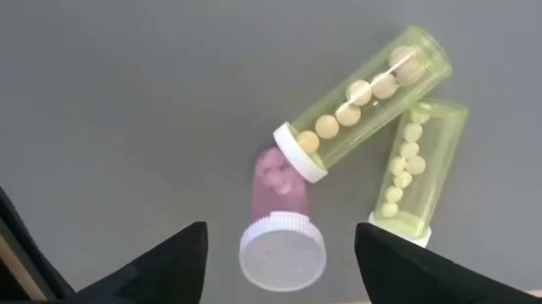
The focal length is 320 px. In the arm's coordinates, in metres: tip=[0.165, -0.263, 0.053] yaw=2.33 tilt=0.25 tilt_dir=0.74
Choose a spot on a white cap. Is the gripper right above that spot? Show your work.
White cap: pixel (300, 160)
Going straight down, the gripper lands at: (278, 187)
Error right in the picture ≈ 0.007 m
Error up in the picture ≈ 0.015 m
Picture right, in the arm's axes = (cos(yaw), sin(yaw)) = (cos(2.33), sin(2.33)) = (-0.688, 0.725)
Picture up, in the arm's axes = (-sin(yaw), cos(yaw)) = (-0.725, -0.688)
Move = error right * picture right + error up * picture up = 0.007 * (-0.688, 0.725) + 0.015 * (-0.725, -0.688) = (-0.016, -0.005) m
New position = tip + move = (0.165, -0.263) + (-0.016, -0.005) = (0.149, -0.268) m
Length of the move = sqrt((-0.016)^2 + (-0.005)^2) = 0.017 m
Lined up (within 0.02 m)? 0.017 < 0.02, so yes
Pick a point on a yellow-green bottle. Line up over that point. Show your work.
Yellow-green bottle: pixel (406, 69)
Going straight down, the gripper lands at: (278, 187)
Error right in the picture ≈ 0.046 m
Error up in the picture ≈ 0.045 m
Picture right, in the arm's axes = (cos(yaw), sin(yaw)) = (cos(2.33), sin(2.33)) = (-0.688, 0.725)
Picture up, in the arm's axes = (-sin(yaw), cos(yaw)) = (-0.725, -0.688)
Move = error right * picture right + error up * picture up = 0.046 * (-0.688, 0.725) + 0.045 * (-0.725, -0.688) = (-0.064, 0.002) m
New position = tip + move = (0.165, -0.263) + (-0.064, 0.002) = (0.101, -0.261) m
Length of the move = sqrt((-0.064)^2 + 0.002^2) = 0.064 m
Already lined up (within 0.02 m)? 0.064 >= 0.02, so no
